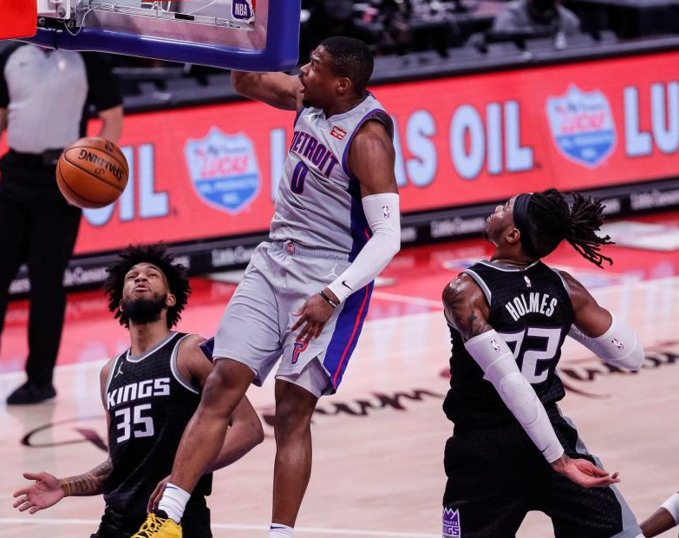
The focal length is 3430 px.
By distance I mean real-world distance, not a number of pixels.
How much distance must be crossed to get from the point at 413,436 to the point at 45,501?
743 cm

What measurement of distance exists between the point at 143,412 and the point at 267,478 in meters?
5.62

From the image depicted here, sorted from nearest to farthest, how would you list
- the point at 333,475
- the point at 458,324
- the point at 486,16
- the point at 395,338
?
the point at 458,324
the point at 333,475
the point at 395,338
the point at 486,16

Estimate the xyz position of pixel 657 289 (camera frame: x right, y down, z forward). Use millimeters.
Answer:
(2427, 155, 26201)

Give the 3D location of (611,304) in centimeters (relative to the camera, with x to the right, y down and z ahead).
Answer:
(199, 26, 2511)

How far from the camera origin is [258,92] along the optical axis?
1381cm

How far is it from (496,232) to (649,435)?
24.6 ft

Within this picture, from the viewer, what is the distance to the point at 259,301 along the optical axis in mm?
13192

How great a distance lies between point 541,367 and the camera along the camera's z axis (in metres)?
12.5

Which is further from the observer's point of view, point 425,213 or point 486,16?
point 486,16

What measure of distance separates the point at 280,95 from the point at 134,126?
12.0 meters

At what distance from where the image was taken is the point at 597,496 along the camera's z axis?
12471 millimetres

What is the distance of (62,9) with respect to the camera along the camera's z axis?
13126mm

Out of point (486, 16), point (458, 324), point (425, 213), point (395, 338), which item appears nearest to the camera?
point (458, 324)

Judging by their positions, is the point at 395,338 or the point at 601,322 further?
the point at 395,338

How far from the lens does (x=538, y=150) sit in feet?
96.2

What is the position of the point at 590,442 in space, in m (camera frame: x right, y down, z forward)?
(1.42, 0.99, 19.50)

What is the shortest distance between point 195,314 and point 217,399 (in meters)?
12.0

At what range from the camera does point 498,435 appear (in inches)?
492

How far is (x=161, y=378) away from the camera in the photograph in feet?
42.7

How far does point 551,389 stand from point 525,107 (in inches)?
650

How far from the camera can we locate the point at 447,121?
92.9 feet

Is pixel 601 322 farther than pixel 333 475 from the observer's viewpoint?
No
